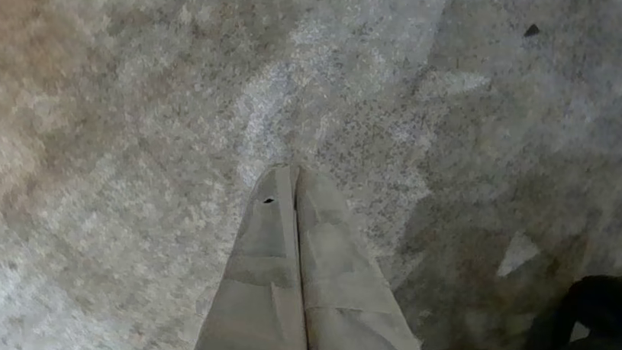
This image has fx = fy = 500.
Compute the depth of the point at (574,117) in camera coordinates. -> 512 mm
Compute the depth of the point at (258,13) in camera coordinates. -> 471 mm
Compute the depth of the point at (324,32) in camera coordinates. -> 479 mm
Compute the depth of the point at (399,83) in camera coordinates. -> 493 mm
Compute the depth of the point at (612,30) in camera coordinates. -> 502 mm
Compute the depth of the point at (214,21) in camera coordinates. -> 468 mm
